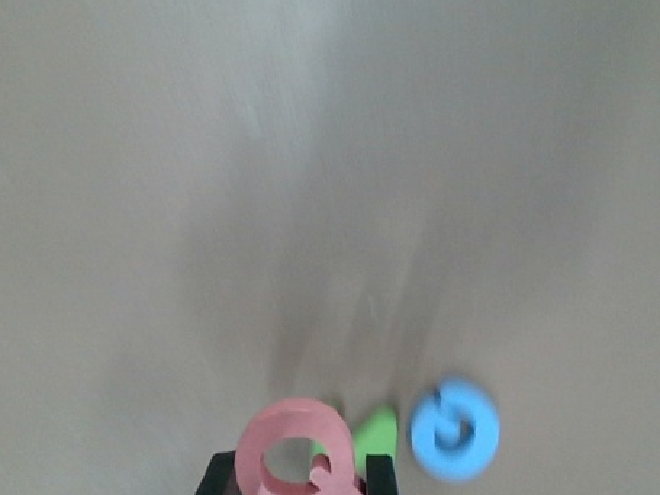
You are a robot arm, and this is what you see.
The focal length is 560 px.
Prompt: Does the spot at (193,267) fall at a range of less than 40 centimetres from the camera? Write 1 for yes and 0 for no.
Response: 1

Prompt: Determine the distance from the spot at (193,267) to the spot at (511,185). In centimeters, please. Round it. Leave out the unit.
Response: 12

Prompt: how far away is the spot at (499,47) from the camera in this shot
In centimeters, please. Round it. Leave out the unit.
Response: 20

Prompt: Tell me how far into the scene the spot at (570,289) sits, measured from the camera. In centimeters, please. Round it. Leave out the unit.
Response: 20

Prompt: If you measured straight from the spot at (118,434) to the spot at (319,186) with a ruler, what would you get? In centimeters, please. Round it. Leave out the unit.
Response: 11

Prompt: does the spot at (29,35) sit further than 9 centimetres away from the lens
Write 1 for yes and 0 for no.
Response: 1

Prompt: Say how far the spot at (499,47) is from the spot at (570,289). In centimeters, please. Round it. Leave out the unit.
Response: 9

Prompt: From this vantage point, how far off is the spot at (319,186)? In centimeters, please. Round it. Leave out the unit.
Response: 20

